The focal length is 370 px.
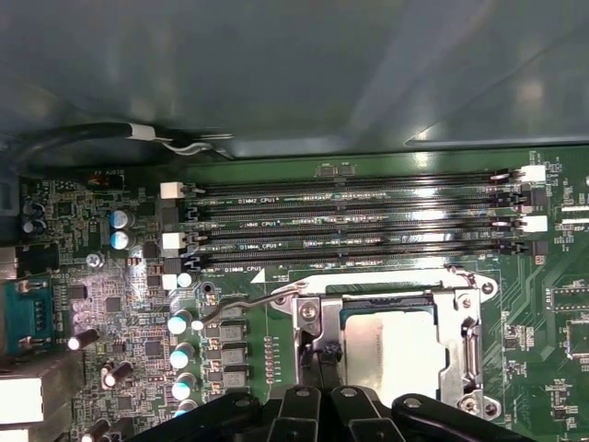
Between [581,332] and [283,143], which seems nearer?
[283,143]

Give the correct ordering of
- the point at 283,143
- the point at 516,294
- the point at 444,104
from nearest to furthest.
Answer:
the point at 444,104, the point at 283,143, the point at 516,294

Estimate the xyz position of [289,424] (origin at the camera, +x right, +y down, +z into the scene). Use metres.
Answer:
(-0.001, 0.050, 0.091)

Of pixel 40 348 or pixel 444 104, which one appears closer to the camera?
pixel 444 104

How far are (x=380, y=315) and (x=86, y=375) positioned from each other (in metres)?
0.137

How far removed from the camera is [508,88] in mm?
93

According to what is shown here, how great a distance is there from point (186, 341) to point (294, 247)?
6.6cm

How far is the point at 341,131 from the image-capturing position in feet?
0.435

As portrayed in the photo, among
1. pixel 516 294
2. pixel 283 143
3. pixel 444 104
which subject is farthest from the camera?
pixel 516 294

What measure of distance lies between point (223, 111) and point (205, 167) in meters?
0.060

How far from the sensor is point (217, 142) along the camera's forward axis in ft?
0.477

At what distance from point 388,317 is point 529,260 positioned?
7.3 centimetres

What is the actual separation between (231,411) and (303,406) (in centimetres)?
2.0

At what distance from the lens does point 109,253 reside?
0.165m

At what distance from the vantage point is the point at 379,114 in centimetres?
11.3

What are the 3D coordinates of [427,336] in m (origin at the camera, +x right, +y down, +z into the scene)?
(0.059, 0.049, 0.160)

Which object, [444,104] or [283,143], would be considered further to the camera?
[283,143]

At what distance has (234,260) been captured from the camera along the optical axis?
0.165m

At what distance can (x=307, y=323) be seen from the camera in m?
0.162

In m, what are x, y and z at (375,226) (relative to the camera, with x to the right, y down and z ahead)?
(0.037, 0.000, 0.164)

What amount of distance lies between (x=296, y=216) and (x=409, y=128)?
6.1 centimetres

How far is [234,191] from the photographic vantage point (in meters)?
0.164

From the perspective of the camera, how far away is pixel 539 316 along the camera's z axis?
16.8cm
